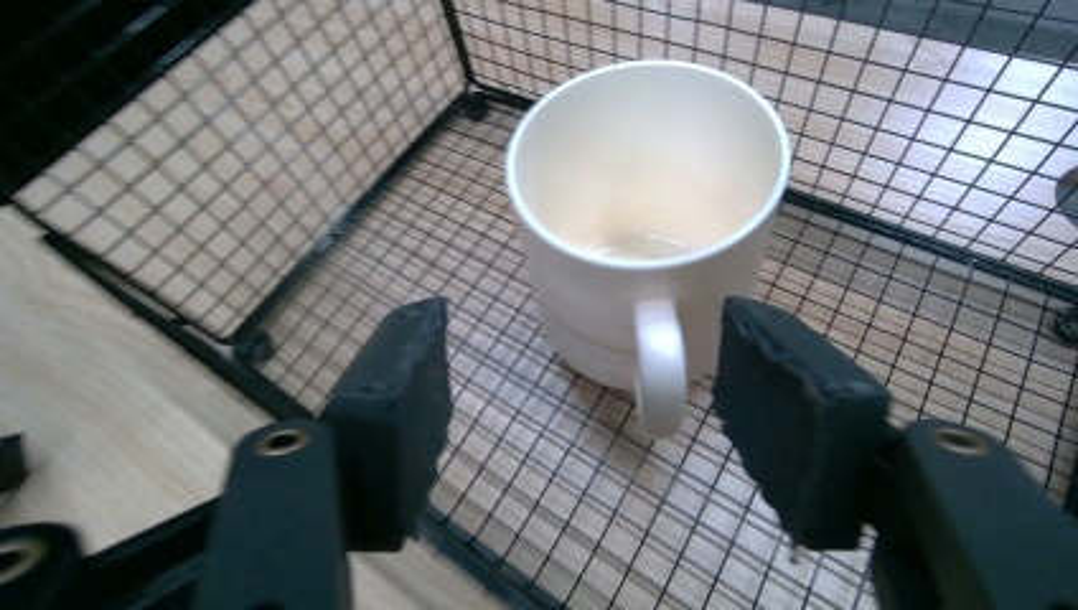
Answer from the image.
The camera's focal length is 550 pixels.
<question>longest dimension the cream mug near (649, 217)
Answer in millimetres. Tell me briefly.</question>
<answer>At its longest, the cream mug near (649, 217) measures roughly 109 millimetres.</answer>
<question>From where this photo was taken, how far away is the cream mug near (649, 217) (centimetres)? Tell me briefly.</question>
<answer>The estimated depth of the cream mug near (649, 217) from the camera is 23.0 centimetres.</answer>
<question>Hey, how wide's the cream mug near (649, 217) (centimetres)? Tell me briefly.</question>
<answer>The real-world width of the cream mug near (649, 217) is close to 7.3 centimetres.</answer>
